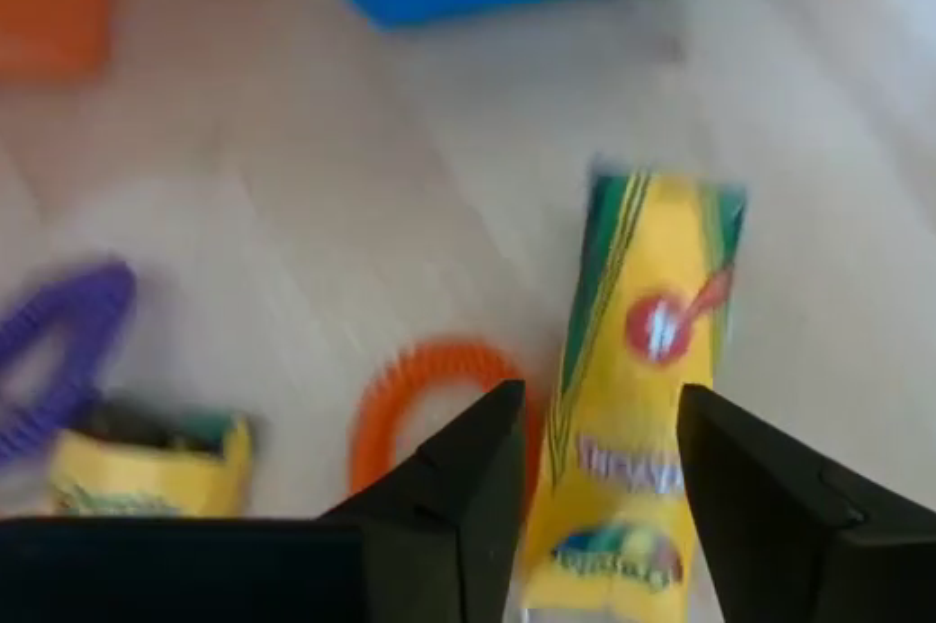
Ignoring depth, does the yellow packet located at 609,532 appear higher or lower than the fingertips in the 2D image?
In the 2D image, the yellow packet located at 609,532 appears lower than the fingertips.
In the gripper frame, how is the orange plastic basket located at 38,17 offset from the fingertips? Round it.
The gripper should go 14 centimetres to the left, 7 centimetres up and 6 centimetres forward.
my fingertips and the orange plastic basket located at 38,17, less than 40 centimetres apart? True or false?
True
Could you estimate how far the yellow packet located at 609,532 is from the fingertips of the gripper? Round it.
The yellow packet located at 609,532 is 2 centimetres away.
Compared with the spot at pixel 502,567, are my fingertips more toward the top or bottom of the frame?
The fingertips are closer to the top edge than the spot at pixel 502,567.
